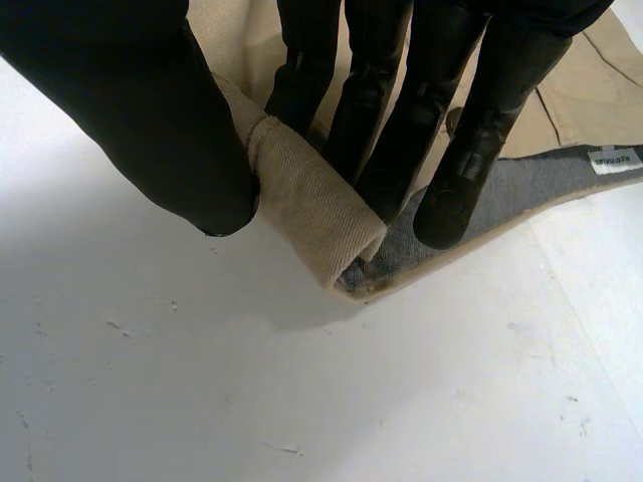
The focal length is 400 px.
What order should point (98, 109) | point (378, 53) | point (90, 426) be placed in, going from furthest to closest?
point (378, 53) → point (90, 426) → point (98, 109)

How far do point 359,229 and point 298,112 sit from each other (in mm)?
56

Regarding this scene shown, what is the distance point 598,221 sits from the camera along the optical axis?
0.248m

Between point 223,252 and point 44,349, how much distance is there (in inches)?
2.24

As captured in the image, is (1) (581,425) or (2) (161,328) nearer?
(2) (161,328)

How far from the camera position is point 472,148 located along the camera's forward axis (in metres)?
0.117

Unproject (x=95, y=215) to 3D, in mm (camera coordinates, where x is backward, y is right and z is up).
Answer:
(-123, -69, 7)

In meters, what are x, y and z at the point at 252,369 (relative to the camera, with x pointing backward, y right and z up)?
(-0.126, -0.021, -0.042)

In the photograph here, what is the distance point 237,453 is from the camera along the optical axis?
0.117 meters

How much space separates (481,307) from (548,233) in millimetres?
78

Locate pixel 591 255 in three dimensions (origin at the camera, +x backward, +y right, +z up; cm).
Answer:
(-23.1, 16.1, -1.0)

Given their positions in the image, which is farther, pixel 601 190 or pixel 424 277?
pixel 601 190

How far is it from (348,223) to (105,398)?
82mm

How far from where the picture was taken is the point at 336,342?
141mm

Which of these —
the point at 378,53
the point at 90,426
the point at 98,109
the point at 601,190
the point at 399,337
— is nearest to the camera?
the point at 98,109

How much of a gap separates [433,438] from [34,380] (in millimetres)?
129

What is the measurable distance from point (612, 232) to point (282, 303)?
23.1 cm

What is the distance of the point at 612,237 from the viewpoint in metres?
0.249

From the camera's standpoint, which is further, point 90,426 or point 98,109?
point 90,426

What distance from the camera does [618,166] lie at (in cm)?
28.0

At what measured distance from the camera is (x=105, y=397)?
0.109m

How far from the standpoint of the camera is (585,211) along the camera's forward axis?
24.5 cm

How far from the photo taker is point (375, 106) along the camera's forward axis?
5.25 inches
